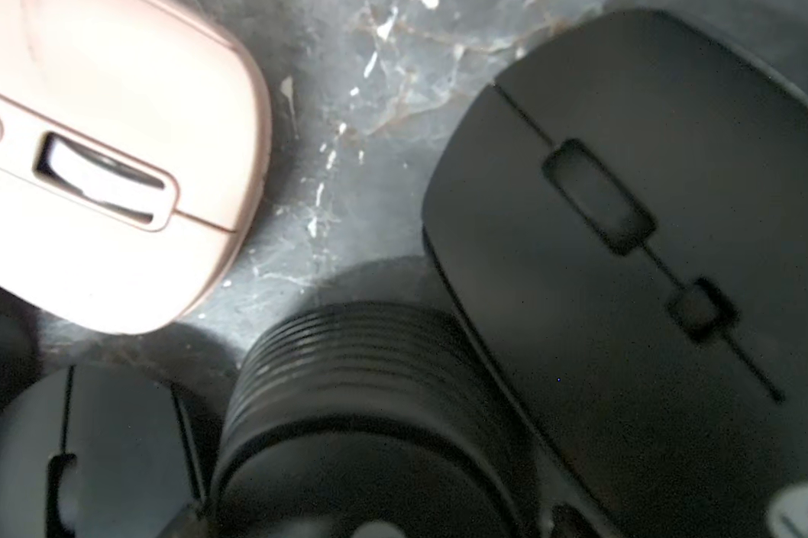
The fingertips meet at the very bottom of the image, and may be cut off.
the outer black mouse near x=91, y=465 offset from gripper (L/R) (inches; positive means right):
-2.4
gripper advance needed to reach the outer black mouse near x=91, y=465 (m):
0.010
